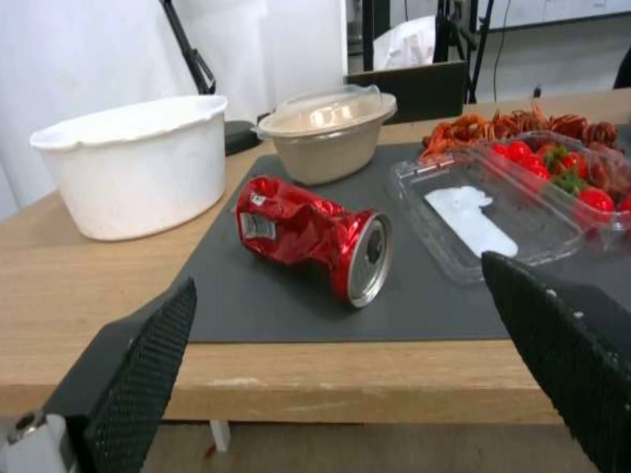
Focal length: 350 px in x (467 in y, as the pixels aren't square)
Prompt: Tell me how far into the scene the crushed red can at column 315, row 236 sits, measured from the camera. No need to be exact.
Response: approximately 24 centimeters

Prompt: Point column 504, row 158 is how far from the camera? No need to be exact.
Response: approximately 36 centimeters

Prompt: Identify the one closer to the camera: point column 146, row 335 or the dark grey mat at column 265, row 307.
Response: point column 146, row 335

